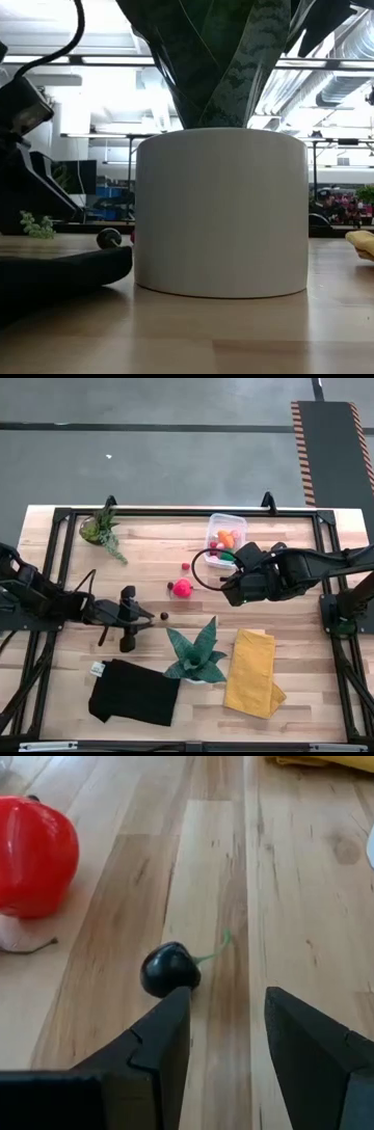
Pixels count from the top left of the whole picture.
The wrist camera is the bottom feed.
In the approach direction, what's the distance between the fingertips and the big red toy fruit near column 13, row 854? 6.0 cm
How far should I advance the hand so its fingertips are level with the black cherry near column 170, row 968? 3.0 cm
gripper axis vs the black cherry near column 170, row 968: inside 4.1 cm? Yes
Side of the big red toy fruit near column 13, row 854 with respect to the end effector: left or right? Left
